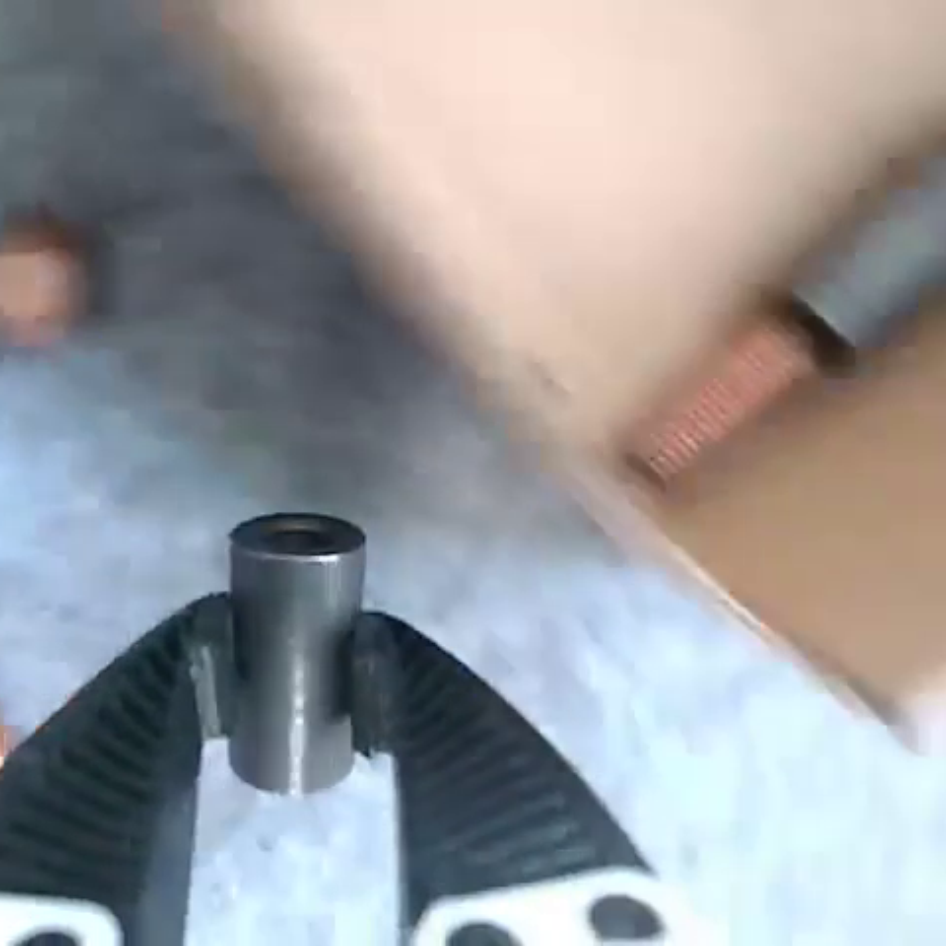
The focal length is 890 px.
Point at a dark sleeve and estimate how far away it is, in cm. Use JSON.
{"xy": [294, 661], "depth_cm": 11.4}
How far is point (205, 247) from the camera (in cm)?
13.3
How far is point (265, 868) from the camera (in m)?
0.157
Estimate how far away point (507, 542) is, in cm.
15.1
